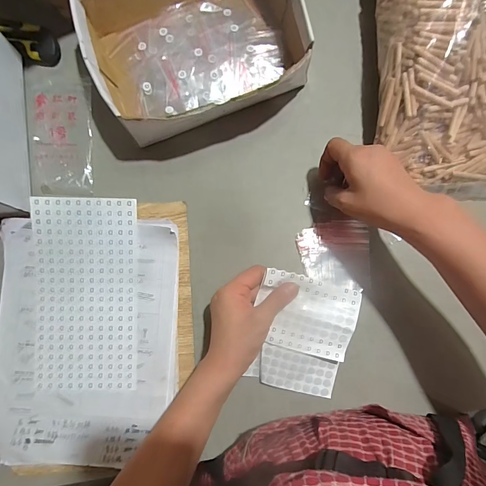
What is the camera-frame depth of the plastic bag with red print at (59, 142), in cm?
41.0
